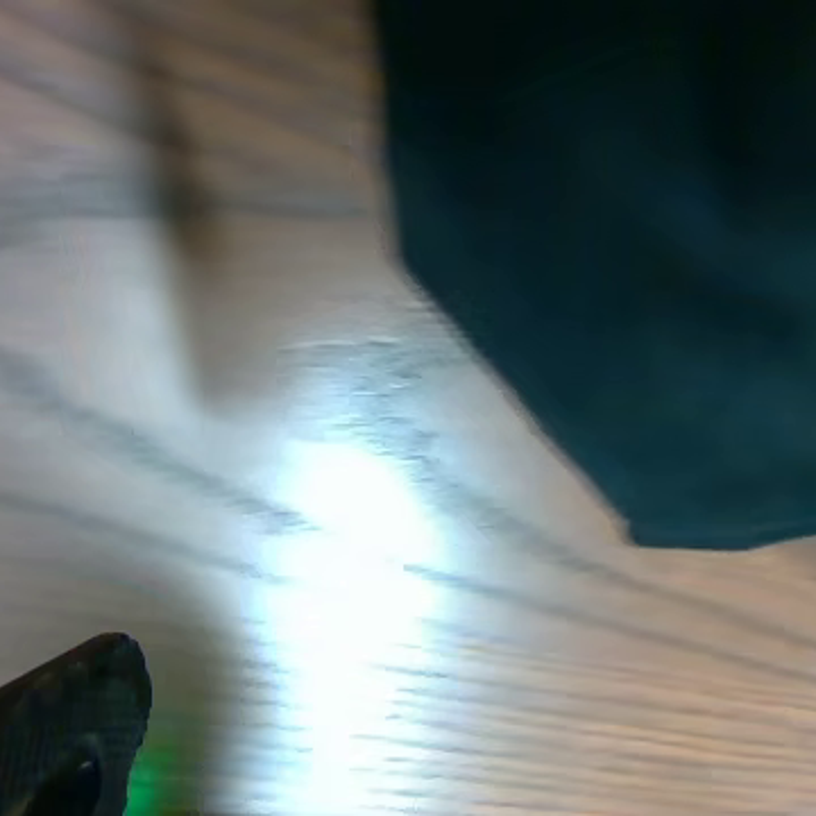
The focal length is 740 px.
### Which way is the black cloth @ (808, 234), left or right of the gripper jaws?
right

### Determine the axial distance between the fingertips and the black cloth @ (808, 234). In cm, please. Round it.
9

